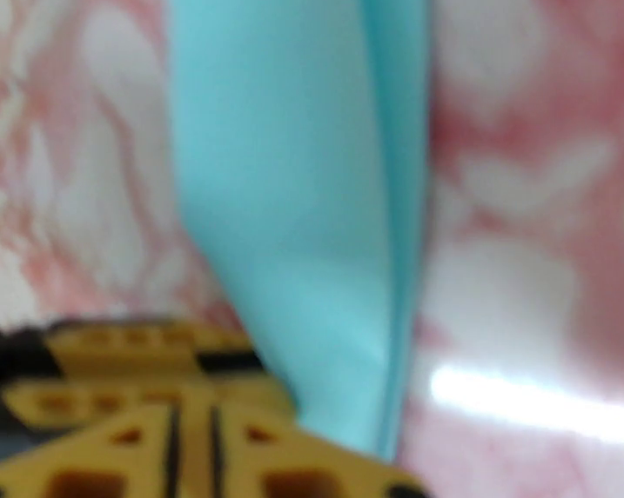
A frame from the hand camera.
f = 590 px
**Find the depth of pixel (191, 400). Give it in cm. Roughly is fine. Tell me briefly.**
It's about 12 cm away.

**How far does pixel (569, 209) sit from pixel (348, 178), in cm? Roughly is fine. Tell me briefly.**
Somewhere around 4 cm.

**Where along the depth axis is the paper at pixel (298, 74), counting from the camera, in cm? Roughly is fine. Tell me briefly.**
Estimated at 10 cm.

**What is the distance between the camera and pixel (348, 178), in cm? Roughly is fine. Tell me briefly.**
Roughly 11 cm from the viewpoint.

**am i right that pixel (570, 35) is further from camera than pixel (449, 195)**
No

